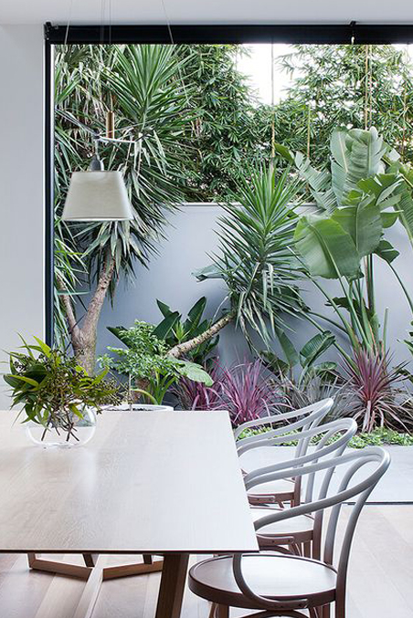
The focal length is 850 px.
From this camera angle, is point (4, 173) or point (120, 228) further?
point (120, 228)

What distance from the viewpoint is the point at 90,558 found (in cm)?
371

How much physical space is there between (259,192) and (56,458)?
14.4 feet

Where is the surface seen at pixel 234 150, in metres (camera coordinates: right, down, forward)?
(0.27, -1.56, 8.36)

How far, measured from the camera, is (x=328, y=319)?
284 inches

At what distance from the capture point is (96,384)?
2.91m

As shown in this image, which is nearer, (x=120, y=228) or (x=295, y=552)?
(x=295, y=552)

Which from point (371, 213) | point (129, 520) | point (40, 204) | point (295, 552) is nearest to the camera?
point (129, 520)

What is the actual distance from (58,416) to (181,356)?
4205mm

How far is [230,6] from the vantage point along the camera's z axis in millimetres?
4594

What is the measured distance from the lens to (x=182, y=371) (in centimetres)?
639

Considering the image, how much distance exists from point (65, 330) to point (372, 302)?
2490mm

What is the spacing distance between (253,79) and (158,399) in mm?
3726

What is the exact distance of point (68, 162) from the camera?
6.62 m

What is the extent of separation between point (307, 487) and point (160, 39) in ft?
9.39

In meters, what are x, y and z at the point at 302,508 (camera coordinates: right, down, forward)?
(0.26, 0.54, 2.33)

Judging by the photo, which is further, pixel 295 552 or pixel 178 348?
pixel 178 348

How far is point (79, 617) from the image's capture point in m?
3.00

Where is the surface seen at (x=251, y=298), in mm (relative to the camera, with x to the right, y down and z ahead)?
(366, -89, 6926)

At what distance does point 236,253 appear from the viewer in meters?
7.11

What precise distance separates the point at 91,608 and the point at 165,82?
4.92 metres

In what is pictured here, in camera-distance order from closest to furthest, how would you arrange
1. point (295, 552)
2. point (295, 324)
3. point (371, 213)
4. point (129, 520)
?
1. point (129, 520)
2. point (295, 552)
3. point (371, 213)
4. point (295, 324)

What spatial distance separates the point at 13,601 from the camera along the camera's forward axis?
11.3 ft
